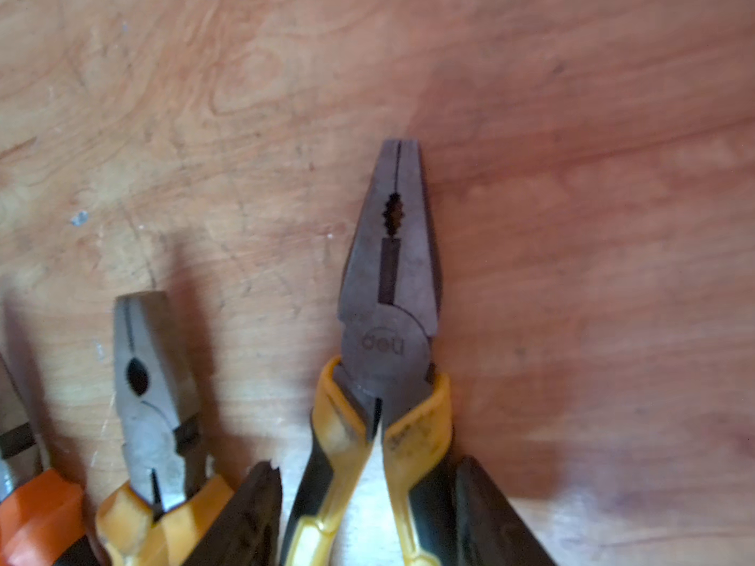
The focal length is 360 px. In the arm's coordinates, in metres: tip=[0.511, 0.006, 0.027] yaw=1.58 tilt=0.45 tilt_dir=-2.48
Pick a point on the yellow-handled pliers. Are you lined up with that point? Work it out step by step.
Yellow-handled pliers: pixel (383, 385)
Spot straight below the gripper: (367, 480)
Gap right in the image ≈ 0.006 m
Gap up in the image ≈ 0.028 m
Image right, in the arm's axes = (cos(yaw), sin(yaw)) = (cos(1.58), sin(1.58)) = (-0.009, 1.000)
Image up, in the arm's axes = (-sin(yaw), cos(yaw)) = (-1.000, -0.009)
Move = gap right * image right + gap up * image up = 0.006 * (-0.009, 1.000) + 0.028 * (-1.000, -0.009) = (-0.028, 0.006) m
New position = tip + move = (0.511, 0.006) + (-0.028, 0.006) = (0.483, 0.012) m
Length of the move = sqrt((-0.028)^2 + 0.006^2) = 0.029 m
Lined up (within 0.02 m)? 0.029 >= 0.02, so no
